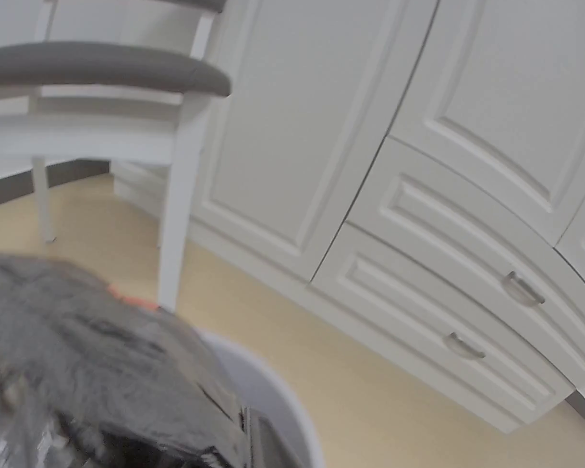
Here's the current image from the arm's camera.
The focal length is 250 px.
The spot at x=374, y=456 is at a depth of 355 mm.
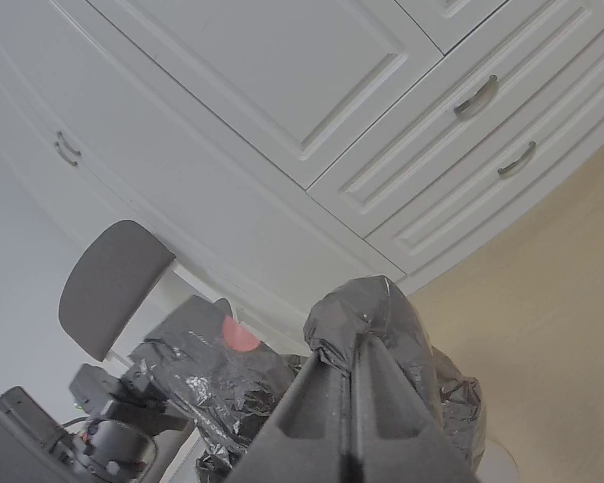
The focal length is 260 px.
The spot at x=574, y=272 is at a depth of 357 mm.
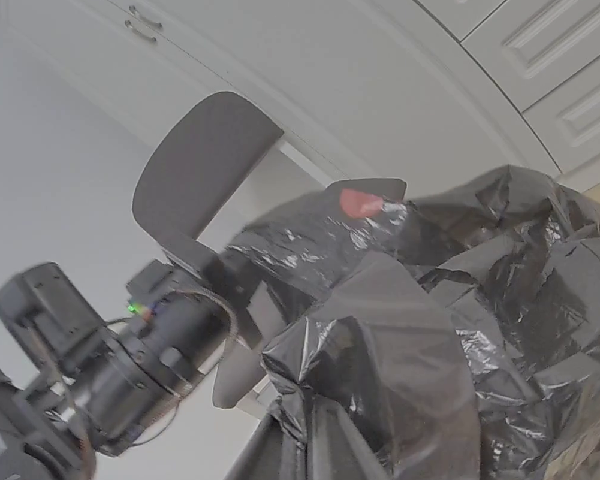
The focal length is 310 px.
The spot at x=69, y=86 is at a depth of 879 mm.
